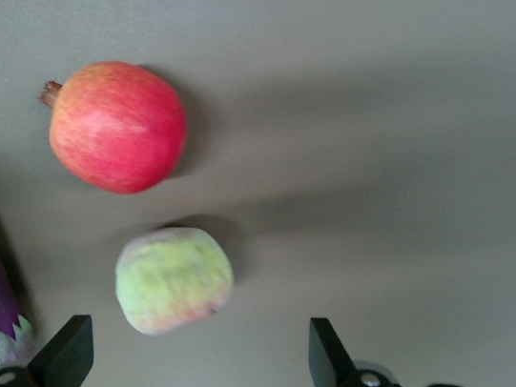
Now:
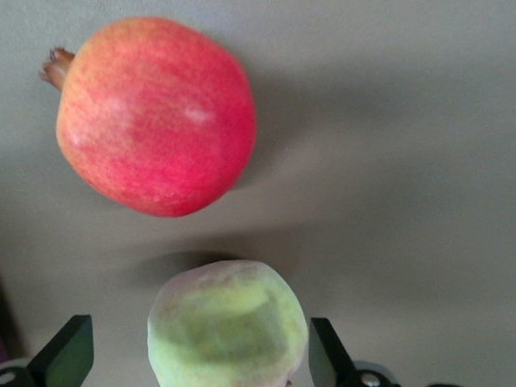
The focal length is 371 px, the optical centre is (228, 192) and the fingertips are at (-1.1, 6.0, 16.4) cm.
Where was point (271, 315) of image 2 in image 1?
[198, 263]
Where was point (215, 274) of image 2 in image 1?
[159, 236]
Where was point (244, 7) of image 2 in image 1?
[181, 48]
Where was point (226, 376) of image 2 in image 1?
[165, 300]
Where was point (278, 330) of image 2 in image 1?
[203, 272]
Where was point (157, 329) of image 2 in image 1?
[121, 272]
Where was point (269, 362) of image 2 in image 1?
[194, 293]
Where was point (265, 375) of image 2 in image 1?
[191, 300]
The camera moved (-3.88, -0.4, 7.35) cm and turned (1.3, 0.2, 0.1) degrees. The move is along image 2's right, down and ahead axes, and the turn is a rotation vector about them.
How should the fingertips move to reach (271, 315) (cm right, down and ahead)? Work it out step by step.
Match in image 1: (198, 263)
Lens distortion: small
With the camera's turn undone = (198, 263) rotated by (-1.3, -0.2, -0.1) degrees = (197, 272)
Parallax in x = 197 - 271 = -74 px
Pixels from centre = 197 - 228 = -31 px
Depth = (focal length × move right - pixels from centre × move ahead) / parallax = (371 × (-3.88) - (-31) × 7.35) / (-74) = (-1439.48 - (-227.85)) / (-74) = -1211.63 / (-74) = 16.4 cm
Right of the camera = (x - centre x) × depth / focal length = (271 - 228) × 16.4 / 371 = 1.9 cm
Down from the camera = (y - centre y) × depth / focal length = (315 - 192) × 16.4 / 371 = 5.4 cm
Offset = (right, down, depth) - fingertips = (1.9, 5.4, 16.4) - (-1.1, 6.0, 16.4) = (3.0, -0.6, 0.0) cm
Between the fingers? maybe
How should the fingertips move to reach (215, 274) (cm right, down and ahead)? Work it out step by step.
Match in image 1: (159, 236)
Lens distortion: small
With the camera's turn undone = (159, 236) rotated by (-1.3, -0.2, -0.1) degrees = (158, 245)
Parallax in x = 158 - 215 = -57 px
Pixels from centre = 158 - 228 = -70 px
Depth = (focal length × move right - pixels from centre × move ahead) / parallax = (371 × (-3.88) - (-70) × 7.35) / (-57) = (-1439.48 - (-514.5)) / (-57) = -924.98 / (-57) = 16.2 cm
Right of the camera = (x - centre x) × depth / focal length = (215 - 228) × 16.2 / 371 = -0.6 cm
Down from the camera = (y - centre y) × depth / focal length = (274 - 192) × 16.2 / 371 = 3.6 cm
Offset = (right, down, depth) - fingertips = (-0.6, 3.6, 16.2) - (-1.1, 6.0, 16.4) = (0.5, -2.4, -0.2) cm
Between the fingers? no
